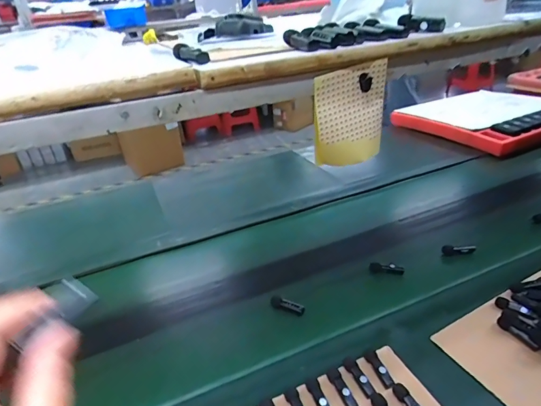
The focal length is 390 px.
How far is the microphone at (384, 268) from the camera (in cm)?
79.4
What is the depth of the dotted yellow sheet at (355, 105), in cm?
48.7
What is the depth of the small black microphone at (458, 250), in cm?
82.1
